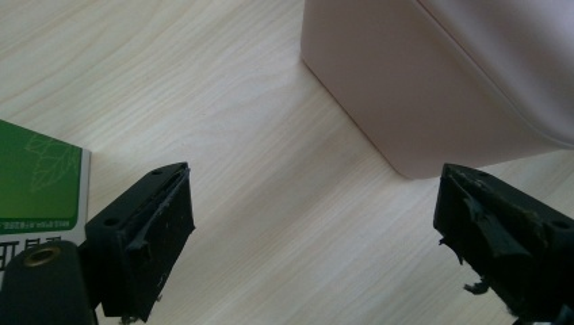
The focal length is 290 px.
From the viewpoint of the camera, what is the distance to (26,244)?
161mm

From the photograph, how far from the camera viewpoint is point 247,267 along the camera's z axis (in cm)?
20.9

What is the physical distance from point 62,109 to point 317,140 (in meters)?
0.20

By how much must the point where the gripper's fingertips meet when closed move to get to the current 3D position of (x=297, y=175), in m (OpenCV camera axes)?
(-0.002, 0.002, 0.109)

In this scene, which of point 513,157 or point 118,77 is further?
point 118,77

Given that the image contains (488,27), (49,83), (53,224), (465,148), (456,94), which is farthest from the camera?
(49,83)

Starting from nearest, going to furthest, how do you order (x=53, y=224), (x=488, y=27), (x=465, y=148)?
1. (x=488, y=27)
2. (x=465, y=148)
3. (x=53, y=224)

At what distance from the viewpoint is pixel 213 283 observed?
8.12 inches

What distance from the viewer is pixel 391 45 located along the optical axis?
0.14 meters

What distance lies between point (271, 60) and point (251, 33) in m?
0.03

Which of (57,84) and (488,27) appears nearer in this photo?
(488,27)

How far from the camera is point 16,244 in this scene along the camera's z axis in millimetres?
155

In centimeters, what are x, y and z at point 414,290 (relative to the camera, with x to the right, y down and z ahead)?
(9.2, 9.2, 21.0)

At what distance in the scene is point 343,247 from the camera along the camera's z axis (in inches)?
8.43

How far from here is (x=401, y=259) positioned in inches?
8.42

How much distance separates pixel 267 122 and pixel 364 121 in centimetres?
7.4

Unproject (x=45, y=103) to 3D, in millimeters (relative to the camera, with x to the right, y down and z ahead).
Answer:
(-188, -46, 227)

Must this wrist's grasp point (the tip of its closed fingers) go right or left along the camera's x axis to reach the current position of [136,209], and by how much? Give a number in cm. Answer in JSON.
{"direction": "left", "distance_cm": 4.5}

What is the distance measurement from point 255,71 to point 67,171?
15.1 cm

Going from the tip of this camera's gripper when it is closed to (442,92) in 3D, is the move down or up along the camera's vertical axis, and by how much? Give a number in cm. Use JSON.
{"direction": "up", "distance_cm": 3.9}

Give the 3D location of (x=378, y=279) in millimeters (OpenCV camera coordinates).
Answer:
(66, 84, 211)

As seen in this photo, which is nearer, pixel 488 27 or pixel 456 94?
pixel 488 27

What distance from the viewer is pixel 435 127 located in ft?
0.50

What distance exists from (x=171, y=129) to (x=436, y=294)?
0.23 m

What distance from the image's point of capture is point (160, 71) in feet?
0.77

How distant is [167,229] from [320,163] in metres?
0.16

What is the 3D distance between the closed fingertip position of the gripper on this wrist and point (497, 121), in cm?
7.8
